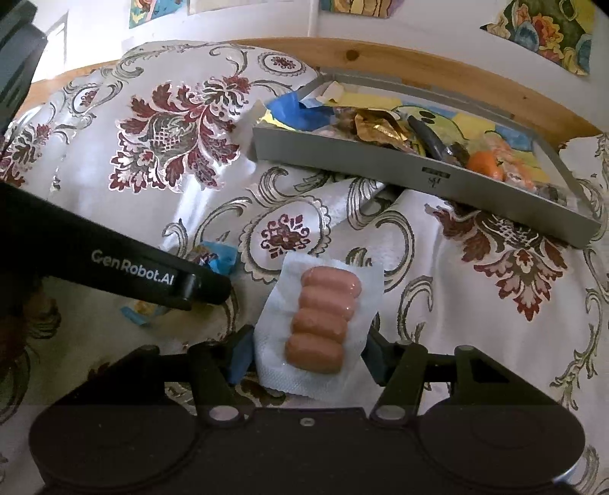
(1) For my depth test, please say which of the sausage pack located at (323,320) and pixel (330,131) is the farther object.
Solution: Pixel (330,131) is the more distant one.
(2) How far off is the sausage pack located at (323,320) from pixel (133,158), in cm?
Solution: The distance is about 24.1 cm.
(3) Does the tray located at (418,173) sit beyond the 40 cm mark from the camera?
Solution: no
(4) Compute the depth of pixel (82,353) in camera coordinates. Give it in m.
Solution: About 0.131 m from the camera.
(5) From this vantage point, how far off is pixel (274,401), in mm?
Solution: About 129 mm from the camera.
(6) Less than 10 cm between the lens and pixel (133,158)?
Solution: no
